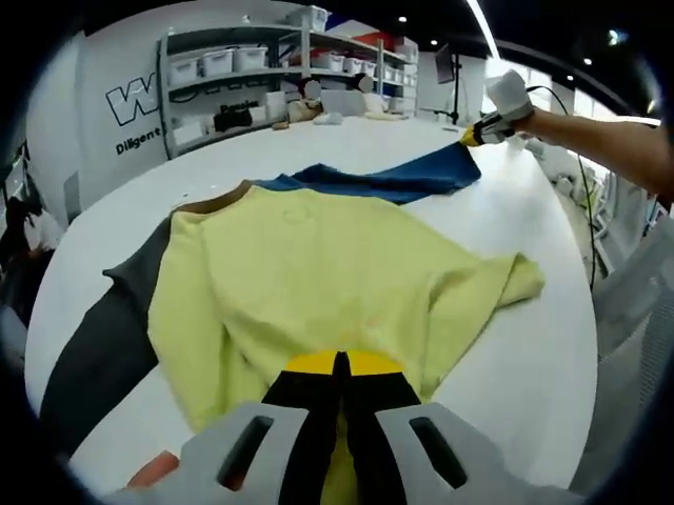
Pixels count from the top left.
The nearer to the camera, of point (x=300, y=249) and point (x=447, y=270), is point (x=447, y=270).
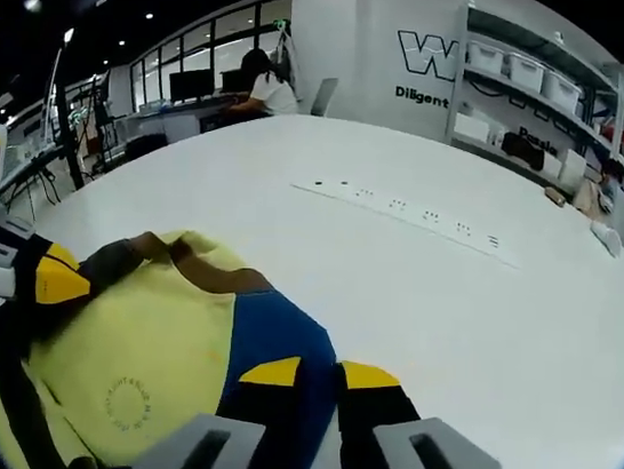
The nearer to the camera, of point (x=357, y=348) and point (x=257, y=96), is point (x=357, y=348).
